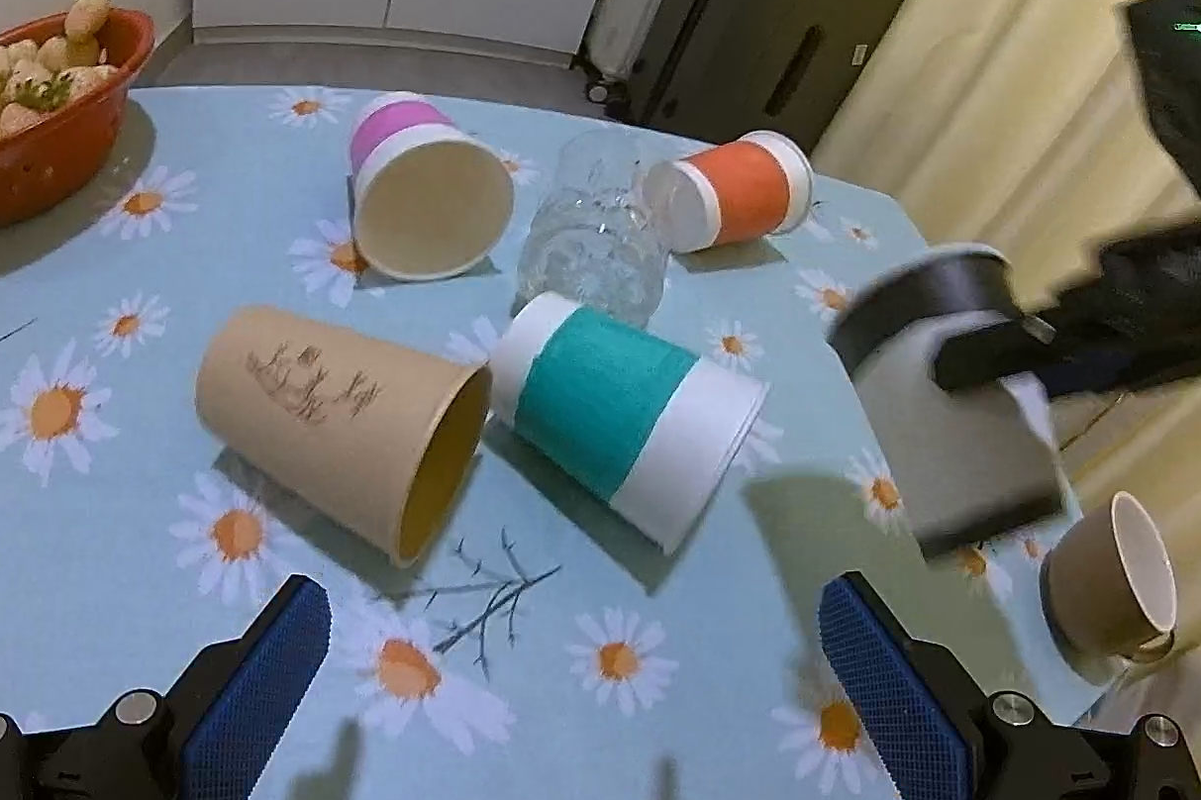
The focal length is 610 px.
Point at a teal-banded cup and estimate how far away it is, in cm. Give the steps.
Location: (645, 421)
Endpoints: (497, 346), (724, 473)
Size in the image = sqrt((724 - 497)**2 + (473 - 346)**2) = 260 px
Real size ~ 9.0 cm
Distance from the camera = focal length * real size / size in the image = 610 * 9.0 / 260 = 21.1 cm
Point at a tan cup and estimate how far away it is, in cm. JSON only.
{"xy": [353, 421], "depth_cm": 16.2}
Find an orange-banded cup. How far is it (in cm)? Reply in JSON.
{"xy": [750, 188], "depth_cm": 33.2}
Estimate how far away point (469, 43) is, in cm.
132.6
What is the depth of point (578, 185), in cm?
26.6
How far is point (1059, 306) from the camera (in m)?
0.124
